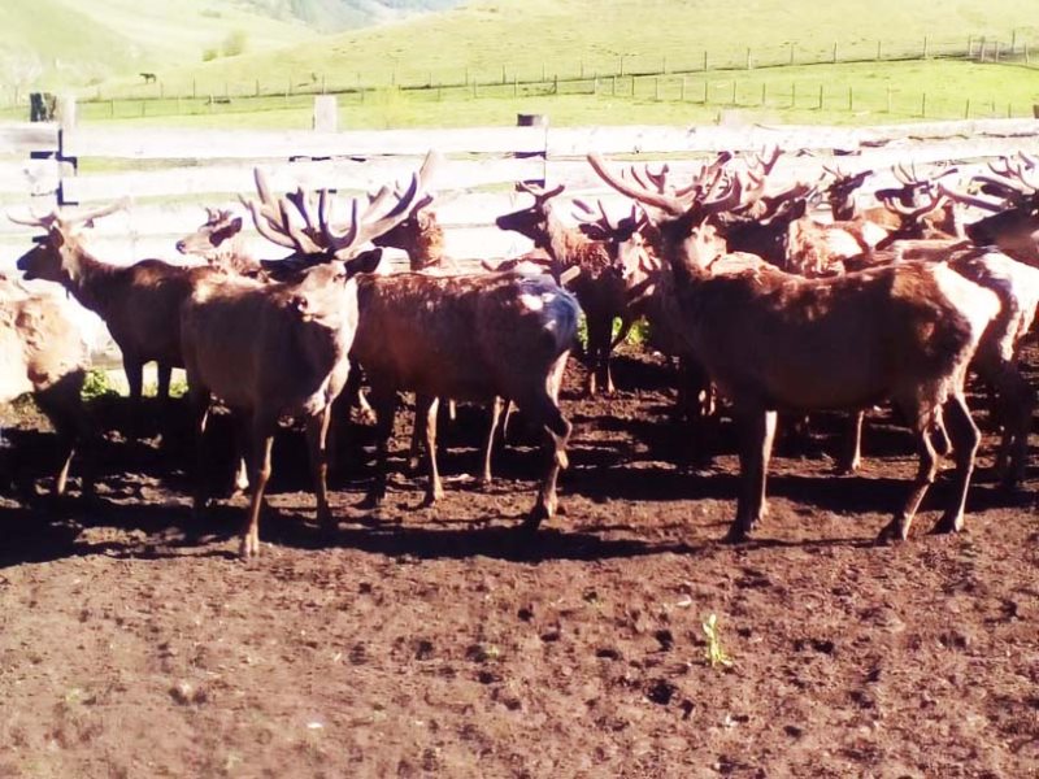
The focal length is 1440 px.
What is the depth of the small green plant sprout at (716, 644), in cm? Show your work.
Edges: (708, 615), (727, 667)
True size ≈ 27.0 cm
Size in the image = √((727 − 708)² + (667 − 615)²) = 55 px
Depth = focal length × true size / size in the image = 1440 × 27.0 / 55 = 706.9 cm
